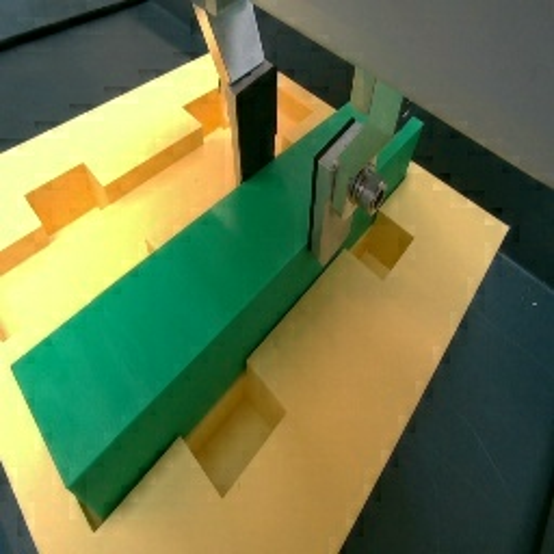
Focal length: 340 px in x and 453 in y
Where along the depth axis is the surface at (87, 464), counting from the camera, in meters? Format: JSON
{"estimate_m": 0.087}
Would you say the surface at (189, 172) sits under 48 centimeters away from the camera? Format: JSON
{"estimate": true}
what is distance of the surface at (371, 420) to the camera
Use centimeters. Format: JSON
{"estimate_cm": 12.9}
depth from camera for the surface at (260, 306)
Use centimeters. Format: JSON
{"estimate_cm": 12.5}
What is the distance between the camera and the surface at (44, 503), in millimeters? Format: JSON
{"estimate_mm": 108}
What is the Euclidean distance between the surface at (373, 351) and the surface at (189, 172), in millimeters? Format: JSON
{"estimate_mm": 137}
